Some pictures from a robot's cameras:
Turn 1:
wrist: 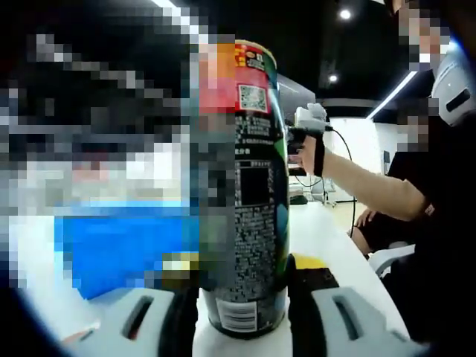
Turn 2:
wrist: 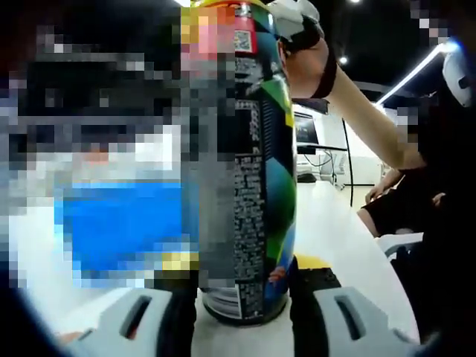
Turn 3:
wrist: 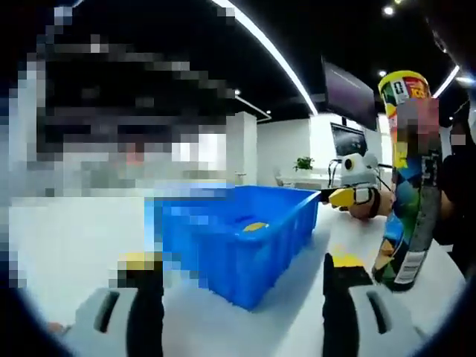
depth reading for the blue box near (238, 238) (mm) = 85
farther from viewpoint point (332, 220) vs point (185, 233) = point (332, 220)
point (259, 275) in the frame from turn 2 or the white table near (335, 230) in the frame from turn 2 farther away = white table near (335, 230) in the frame from turn 2
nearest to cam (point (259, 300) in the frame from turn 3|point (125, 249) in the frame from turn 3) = point (259, 300) in the frame from turn 3
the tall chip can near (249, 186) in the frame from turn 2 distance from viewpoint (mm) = 58
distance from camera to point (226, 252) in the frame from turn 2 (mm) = 62
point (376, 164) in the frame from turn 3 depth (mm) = 237
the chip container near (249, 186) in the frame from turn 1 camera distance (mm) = 66
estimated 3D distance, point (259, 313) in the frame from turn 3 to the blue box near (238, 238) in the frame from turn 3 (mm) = 71
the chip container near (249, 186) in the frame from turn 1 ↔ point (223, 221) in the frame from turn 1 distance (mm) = 19
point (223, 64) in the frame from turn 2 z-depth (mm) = 51
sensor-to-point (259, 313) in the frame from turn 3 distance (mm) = 89
